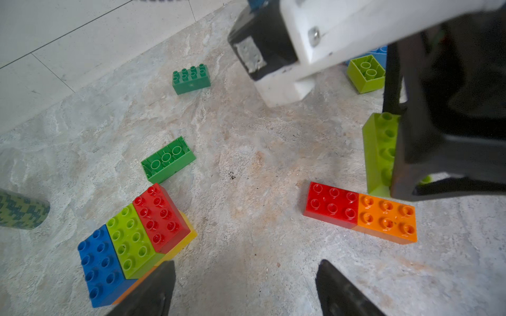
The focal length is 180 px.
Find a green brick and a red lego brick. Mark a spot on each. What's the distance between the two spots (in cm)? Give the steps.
Green brick: pixel (190, 80), depth ≈ 29.9 cm
Red lego brick: pixel (332, 203), depth ≈ 17.7 cm
Offset in the image plane ≈ 24.8 cm
Depth offset = 29.9 - 17.7 = 12.2 cm
Total distance = √(offset in the image plane² + depth offset²) = √(24.8² + 12.2²) = 27.6 cm
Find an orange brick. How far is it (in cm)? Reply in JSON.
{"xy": [387, 221], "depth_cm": 16.2}
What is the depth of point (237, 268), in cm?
17.9
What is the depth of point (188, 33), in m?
0.408
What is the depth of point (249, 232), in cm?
19.3
